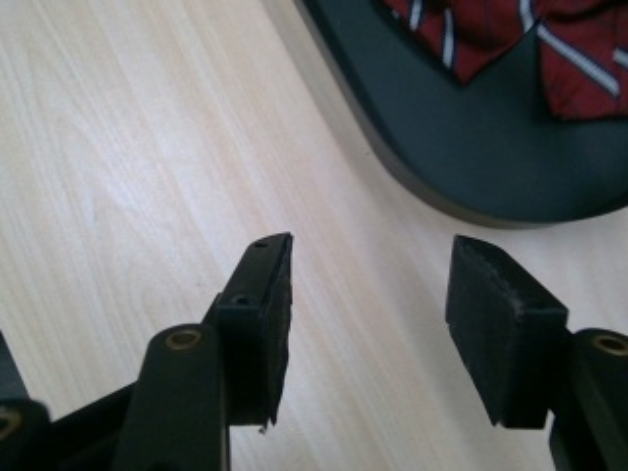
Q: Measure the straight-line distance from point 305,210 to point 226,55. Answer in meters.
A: roughly 0.086 meters
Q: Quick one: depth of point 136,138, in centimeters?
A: roughly 20.9 centimeters
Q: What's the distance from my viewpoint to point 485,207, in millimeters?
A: roughly 192 millimeters
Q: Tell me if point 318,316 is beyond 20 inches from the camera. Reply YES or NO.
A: NO
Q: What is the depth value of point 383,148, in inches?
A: roughly 7.3 inches
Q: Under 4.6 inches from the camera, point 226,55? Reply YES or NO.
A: NO
